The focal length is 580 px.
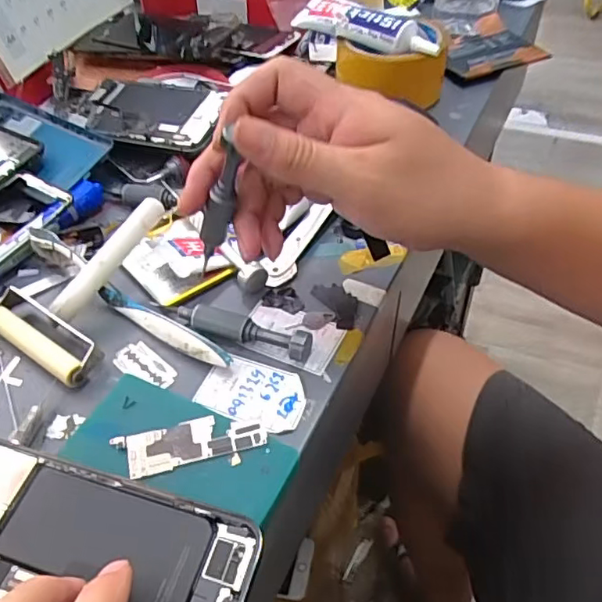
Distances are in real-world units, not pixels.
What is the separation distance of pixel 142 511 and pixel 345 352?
0.476 ft

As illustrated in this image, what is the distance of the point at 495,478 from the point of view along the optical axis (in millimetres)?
527

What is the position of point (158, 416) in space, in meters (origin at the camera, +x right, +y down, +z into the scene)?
(-0.072, 0.059, 0.284)

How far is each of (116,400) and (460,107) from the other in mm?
391

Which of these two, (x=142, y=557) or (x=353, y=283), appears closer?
(x=142, y=557)

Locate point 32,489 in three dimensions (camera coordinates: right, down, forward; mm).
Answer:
(-123, 86, 249)

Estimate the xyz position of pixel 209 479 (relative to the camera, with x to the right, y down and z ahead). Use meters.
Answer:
(-0.043, 0.083, 0.260)

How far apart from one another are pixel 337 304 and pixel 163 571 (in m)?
0.190

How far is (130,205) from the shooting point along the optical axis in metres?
0.436

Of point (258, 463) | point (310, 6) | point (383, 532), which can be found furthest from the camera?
point (383, 532)

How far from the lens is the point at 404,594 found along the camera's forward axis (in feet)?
2.974

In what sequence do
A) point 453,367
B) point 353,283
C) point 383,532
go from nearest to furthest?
point 353,283
point 453,367
point 383,532

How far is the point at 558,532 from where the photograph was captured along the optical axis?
494 mm

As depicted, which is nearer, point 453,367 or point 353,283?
point 353,283

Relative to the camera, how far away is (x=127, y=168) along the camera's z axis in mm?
459

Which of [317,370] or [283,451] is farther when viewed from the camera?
[317,370]

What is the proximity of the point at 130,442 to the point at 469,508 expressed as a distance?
36.0cm

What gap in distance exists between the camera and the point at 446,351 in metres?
0.635

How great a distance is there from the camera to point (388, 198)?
28.1 centimetres

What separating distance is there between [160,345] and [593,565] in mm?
394

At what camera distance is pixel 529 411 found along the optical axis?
0.560 metres

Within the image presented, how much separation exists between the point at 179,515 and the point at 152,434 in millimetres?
50

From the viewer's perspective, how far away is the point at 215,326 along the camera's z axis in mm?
337
